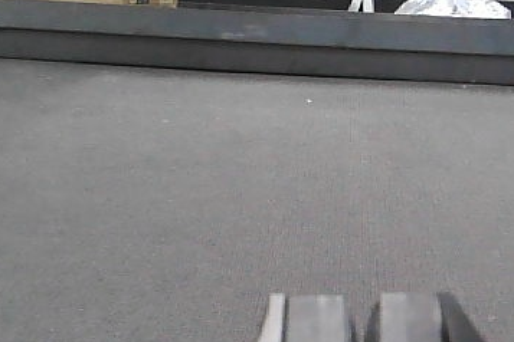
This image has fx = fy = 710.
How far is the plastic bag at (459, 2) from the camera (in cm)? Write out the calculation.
Actual size ~ 21.2 cm
Edges: (408, 0), (502, 4)
Apparent size = sqrt((502 - 408)**2 + (4 - 0)**2) = 94 px
Depth = focal length * actual size / apparent size = 710 * 21.2 / 94 = 160.1 cm
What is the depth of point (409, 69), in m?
0.902
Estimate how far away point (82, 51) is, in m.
0.901
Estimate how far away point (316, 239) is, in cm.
49.4
